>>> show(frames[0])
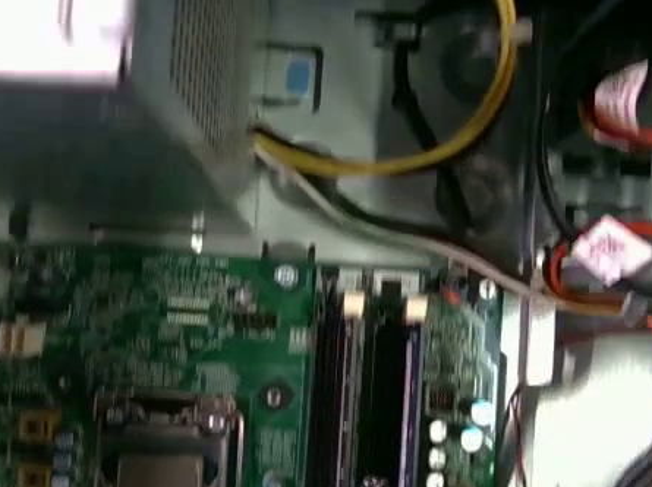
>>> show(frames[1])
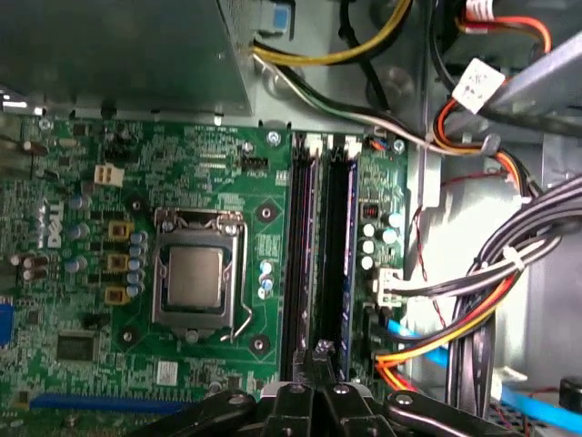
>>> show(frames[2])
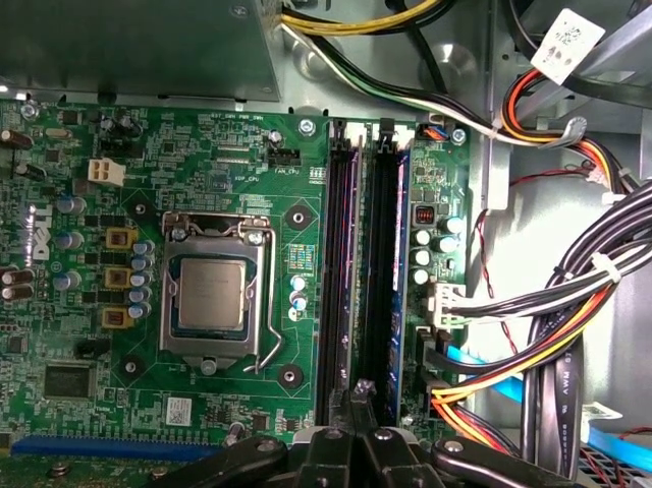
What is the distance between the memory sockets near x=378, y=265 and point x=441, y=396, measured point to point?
around 6.1 cm
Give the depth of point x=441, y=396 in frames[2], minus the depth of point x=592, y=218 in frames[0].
-5.7 cm
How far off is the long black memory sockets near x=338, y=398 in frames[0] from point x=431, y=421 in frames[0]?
around 3.3 cm
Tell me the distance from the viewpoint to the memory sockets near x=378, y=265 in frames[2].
around 18.5 cm
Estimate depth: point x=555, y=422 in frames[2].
around 13.7 cm
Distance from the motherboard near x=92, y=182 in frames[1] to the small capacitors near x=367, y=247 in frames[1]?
around 15.9 cm
